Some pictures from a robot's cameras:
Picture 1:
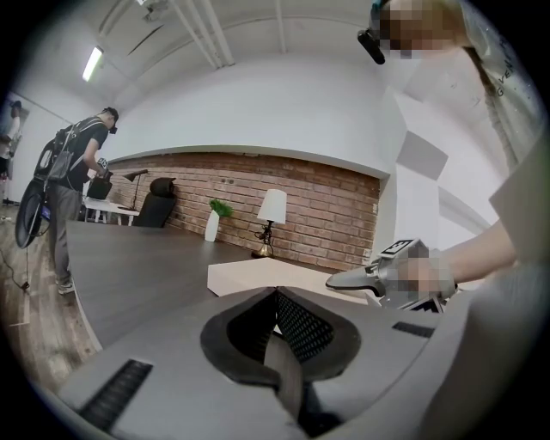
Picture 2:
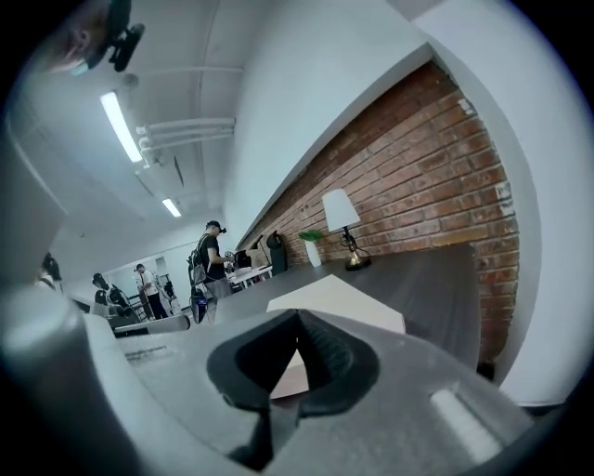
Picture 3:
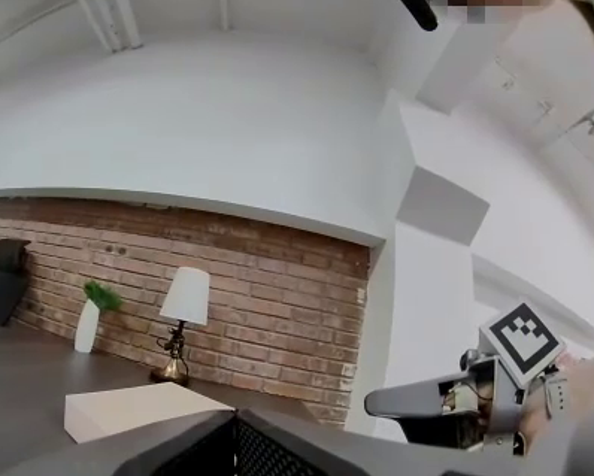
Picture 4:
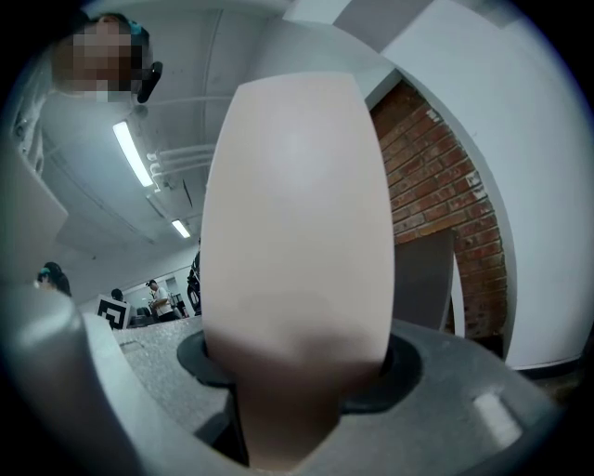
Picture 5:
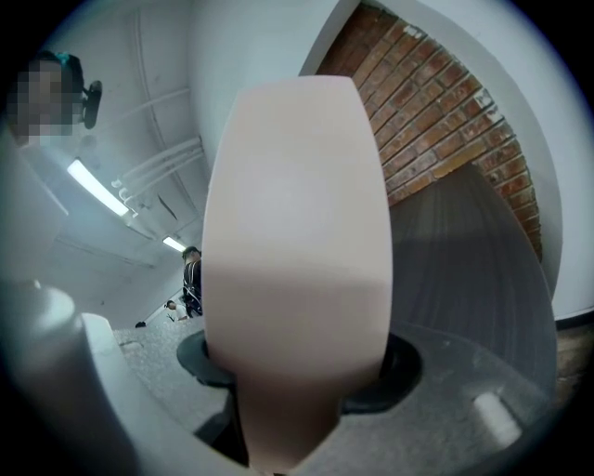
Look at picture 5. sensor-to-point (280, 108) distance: 6.5 cm
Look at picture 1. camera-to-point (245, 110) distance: 85.2 cm
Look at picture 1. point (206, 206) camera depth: 95.8 cm
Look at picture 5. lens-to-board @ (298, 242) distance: 5.7 cm
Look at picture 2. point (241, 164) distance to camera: 172.0 cm
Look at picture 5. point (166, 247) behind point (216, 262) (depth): 292.6 cm
